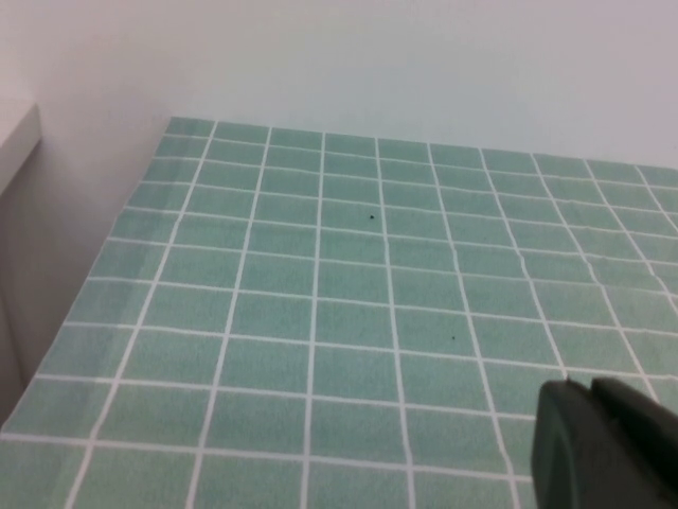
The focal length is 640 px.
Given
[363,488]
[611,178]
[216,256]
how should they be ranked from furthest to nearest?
[611,178], [216,256], [363,488]

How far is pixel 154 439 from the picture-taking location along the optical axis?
12.57 inches

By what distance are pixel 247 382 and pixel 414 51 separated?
33.7cm

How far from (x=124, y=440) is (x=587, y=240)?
1.224 feet

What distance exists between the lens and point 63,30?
53.7cm

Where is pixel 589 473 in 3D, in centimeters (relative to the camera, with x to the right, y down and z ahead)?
(3.2, 2.6, 8.0)

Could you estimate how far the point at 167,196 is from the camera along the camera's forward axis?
492mm

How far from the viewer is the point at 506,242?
19.42 inches

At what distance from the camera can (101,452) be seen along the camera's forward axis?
31.0 cm

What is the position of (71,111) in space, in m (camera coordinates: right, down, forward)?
(-0.237, -0.137, 0.582)

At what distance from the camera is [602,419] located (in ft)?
0.308

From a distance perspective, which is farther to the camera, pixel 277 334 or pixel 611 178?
pixel 611 178

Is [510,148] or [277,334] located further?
[510,148]

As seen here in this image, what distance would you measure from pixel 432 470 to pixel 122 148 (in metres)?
0.430

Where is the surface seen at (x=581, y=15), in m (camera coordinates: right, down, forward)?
(0.204, -0.205, 0.534)

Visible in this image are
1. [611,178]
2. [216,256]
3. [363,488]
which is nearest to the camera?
[363,488]

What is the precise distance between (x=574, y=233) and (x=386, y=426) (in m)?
0.259

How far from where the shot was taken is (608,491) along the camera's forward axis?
0.249 ft

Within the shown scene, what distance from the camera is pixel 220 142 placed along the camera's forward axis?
1.869 feet

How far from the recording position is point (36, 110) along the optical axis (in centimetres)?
58.1

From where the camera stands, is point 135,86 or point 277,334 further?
point 135,86

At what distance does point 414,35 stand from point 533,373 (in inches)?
12.01

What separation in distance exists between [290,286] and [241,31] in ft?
0.799
